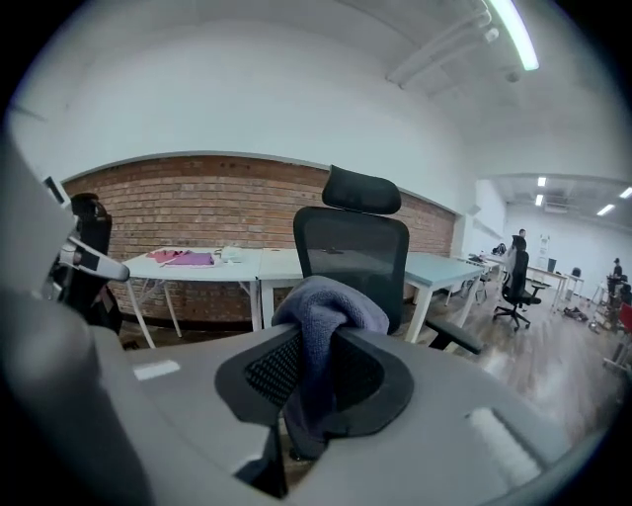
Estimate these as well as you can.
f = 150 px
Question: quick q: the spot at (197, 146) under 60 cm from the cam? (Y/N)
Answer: N.

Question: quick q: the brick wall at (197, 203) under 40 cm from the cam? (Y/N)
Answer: N.

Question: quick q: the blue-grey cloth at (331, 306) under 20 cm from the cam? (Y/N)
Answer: Y.

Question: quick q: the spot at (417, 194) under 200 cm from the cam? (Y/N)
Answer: Y.

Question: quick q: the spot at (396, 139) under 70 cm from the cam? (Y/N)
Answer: N.

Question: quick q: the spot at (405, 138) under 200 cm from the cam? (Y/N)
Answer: Y.

